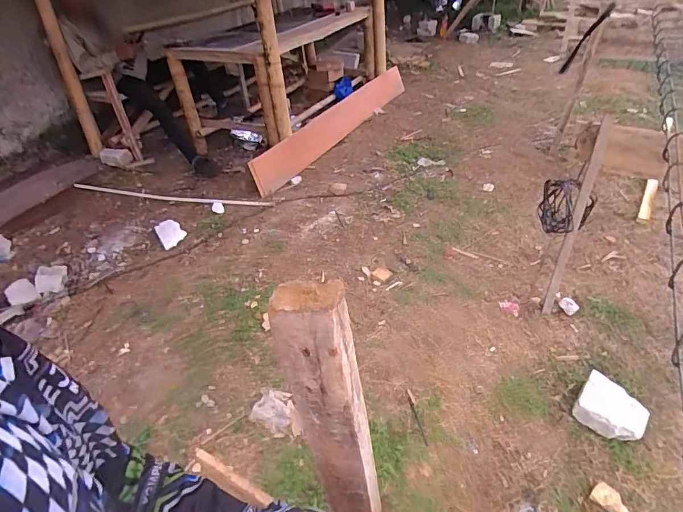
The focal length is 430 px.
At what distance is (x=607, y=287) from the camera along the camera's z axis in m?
2.011

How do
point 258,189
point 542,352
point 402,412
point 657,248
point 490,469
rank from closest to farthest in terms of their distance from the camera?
point 490,469 → point 402,412 → point 542,352 → point 657,248 → point 258,189

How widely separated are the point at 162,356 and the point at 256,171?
1.430 m

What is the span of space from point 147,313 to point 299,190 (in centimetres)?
123.5

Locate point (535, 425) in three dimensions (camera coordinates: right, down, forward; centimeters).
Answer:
(69.2, 60.5, 151.9)

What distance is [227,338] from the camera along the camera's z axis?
73.69 inches

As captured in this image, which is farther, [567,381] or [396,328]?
[396,328]

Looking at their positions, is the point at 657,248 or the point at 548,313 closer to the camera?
the point at 548,313

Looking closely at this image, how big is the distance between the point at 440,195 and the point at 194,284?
1.580 meters

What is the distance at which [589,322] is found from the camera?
6.069ft

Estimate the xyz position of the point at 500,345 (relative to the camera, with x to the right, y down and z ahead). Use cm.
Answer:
(66.7, 37.7, 179.6)

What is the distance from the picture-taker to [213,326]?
1.938 meters

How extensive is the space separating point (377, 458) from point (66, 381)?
132.1 cm

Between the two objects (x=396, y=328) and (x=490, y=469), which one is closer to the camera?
(x=490, y=469)

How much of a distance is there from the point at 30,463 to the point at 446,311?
1863 mm

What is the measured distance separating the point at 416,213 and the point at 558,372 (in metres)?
1.234

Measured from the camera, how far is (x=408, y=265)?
222.4cm

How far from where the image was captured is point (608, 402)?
1450 mm

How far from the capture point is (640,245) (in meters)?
2.258

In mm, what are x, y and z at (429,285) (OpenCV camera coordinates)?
(428, 143, 2077)

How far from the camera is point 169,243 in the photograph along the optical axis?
7.802 ft

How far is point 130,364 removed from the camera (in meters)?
1.792

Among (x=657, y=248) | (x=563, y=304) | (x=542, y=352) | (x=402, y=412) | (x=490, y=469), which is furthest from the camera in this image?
(x=657, y=248)
